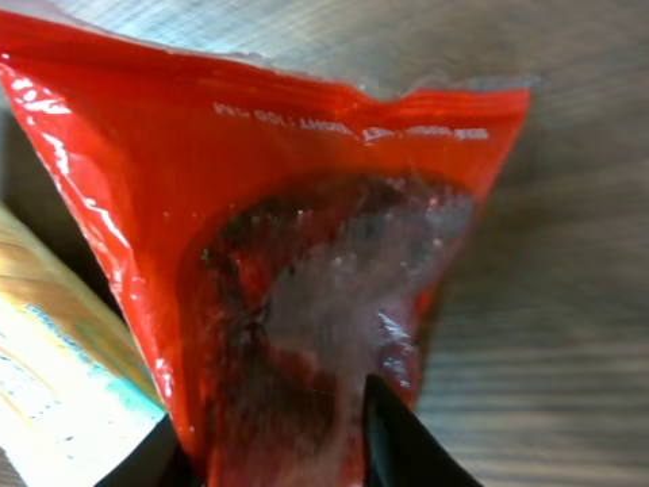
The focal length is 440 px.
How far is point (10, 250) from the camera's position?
0.156 m

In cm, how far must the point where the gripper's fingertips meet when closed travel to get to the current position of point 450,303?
6.6

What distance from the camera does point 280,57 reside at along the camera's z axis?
0.436ft

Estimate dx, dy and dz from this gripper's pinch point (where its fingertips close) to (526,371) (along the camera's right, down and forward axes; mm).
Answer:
(69, 5, 42)

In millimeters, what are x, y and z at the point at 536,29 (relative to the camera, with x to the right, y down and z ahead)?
(52, -53, 111)

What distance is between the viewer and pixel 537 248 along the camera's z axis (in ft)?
0.412

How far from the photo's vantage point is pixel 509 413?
14.2 centimetres

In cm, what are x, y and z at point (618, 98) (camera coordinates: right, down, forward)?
(7.0, -3.5, 11.0)

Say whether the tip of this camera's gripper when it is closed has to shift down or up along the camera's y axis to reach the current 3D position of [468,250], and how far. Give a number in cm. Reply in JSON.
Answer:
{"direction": "up", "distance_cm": 3.2}

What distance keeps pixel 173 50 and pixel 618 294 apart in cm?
15.2

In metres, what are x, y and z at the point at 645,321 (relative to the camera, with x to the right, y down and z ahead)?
(0.085, 0.021, 0.122)

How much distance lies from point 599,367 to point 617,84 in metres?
0.076

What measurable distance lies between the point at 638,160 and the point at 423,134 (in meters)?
0.052

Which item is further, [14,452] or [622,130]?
[14,452]

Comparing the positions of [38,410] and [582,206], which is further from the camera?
[38,410]

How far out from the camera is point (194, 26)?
0.139 m

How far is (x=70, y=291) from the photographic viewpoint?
16.3 centimetres

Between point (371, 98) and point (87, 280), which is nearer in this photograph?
point (371, 98)

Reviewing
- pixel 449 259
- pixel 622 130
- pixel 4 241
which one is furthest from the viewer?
pixel 4 241

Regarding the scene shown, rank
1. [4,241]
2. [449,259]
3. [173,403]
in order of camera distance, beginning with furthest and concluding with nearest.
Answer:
1. [4,241]
2. [449,259]
3. [173,403]

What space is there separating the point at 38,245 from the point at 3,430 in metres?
0.101

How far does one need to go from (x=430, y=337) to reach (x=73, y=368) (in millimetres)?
133

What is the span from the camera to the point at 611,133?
0.112 metres

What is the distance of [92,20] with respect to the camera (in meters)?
0.151

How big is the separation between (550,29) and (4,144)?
21.0cm

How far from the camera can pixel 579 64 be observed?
11.0 centimetres

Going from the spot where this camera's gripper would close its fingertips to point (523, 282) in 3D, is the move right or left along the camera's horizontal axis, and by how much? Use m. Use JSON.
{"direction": "right", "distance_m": 0.065}
